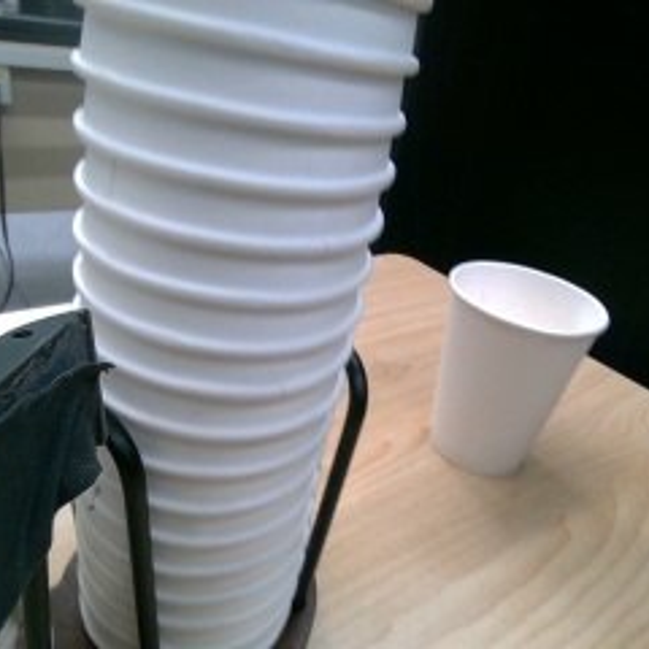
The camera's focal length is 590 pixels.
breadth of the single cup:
7.2 cm
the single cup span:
12.6 cm
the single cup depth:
31.3 cm
